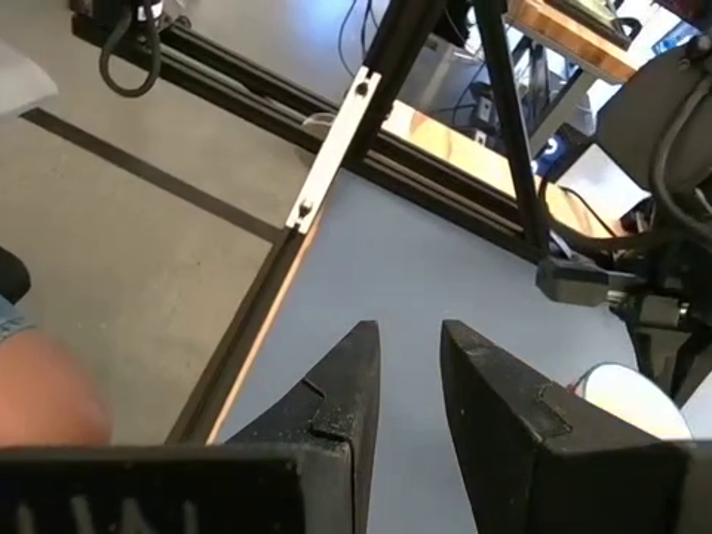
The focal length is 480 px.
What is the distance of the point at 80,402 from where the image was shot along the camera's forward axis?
1.429 feet

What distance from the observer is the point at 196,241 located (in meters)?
1.22

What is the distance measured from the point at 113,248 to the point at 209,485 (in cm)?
121.3

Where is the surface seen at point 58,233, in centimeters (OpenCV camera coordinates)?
(-65.5, -7.4, 108.5)

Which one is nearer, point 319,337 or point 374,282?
point 319,337

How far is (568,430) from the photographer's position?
0.06 metres

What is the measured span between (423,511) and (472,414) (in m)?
0.24

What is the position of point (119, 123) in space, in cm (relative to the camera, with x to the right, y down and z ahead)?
(-65.4, -39.7, 135.4)

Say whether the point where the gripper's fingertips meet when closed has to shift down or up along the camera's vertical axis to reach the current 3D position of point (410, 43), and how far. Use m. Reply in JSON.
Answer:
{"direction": "up", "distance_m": 0.190}

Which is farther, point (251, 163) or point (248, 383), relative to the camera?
point (251, 163)

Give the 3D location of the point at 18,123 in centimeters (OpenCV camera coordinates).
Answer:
(-84.3, -35.8, 122.7)

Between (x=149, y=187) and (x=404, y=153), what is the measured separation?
0.98 meters

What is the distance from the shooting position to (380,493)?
0.951ft

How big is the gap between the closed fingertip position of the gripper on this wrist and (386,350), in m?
0.25

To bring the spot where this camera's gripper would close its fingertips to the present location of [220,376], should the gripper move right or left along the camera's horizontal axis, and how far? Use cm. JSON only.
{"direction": "left", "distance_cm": 9.6}

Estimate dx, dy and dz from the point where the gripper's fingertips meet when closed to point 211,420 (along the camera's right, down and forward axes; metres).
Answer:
(-0.096, 0.069, 0.168)

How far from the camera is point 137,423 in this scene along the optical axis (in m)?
0.93

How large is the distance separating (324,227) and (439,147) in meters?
0.19

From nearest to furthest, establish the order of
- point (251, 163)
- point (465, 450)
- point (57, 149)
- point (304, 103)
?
point (465, 450) → point (304, 103) → point (57, 149) → point (251, 163)

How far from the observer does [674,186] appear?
9.51 inches

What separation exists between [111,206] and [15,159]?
0.793 feet

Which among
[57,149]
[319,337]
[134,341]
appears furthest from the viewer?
[57,149]

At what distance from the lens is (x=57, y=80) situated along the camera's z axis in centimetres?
137.0

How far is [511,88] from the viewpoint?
0.39m

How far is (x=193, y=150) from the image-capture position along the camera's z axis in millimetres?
1408

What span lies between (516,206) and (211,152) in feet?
3.77

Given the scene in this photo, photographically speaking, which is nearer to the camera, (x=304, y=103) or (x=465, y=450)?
(x=465, y=450)
